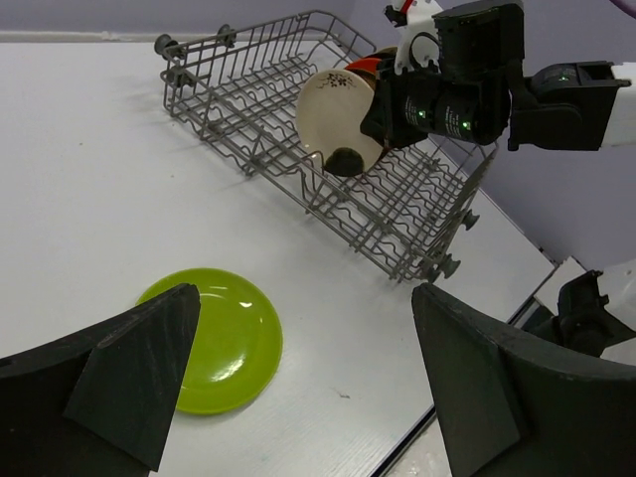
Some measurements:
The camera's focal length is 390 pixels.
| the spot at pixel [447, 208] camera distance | 690 millimeters |
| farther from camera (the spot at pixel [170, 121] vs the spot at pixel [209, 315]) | The spot at pixel [170, 121] |
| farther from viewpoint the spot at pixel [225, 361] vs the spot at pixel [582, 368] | The spot at pixel [225, 361] |
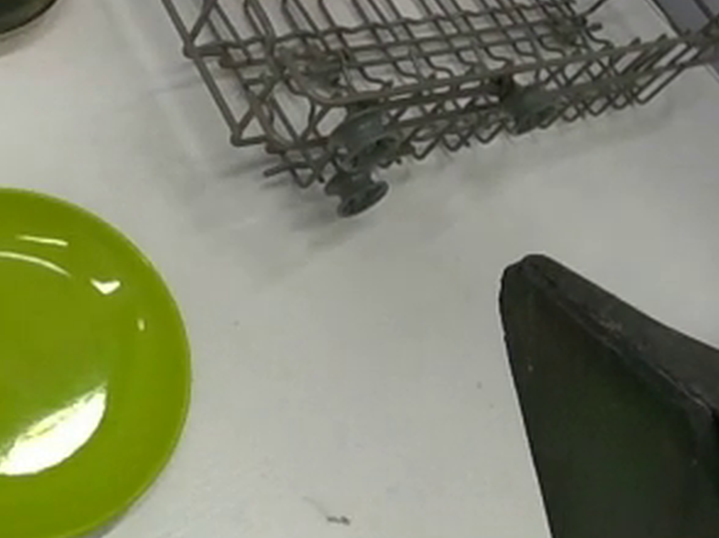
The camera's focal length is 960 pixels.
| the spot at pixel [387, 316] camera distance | 495 millimeters |
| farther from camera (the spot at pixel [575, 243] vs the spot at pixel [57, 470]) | The spot at pixel [575, 243] |
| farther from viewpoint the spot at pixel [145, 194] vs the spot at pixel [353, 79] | The spot at pixel [353, 79] |
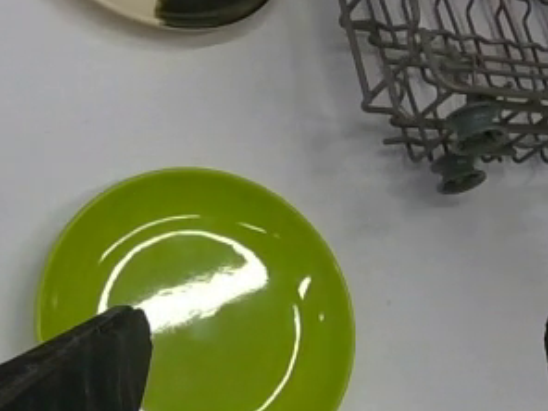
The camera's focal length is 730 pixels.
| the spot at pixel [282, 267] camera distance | 373 millimeters |
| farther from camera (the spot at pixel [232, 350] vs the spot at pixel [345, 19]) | The spot at pixel [345, 19] |
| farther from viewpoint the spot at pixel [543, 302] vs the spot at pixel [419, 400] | The spot at pixel [543, 302] |
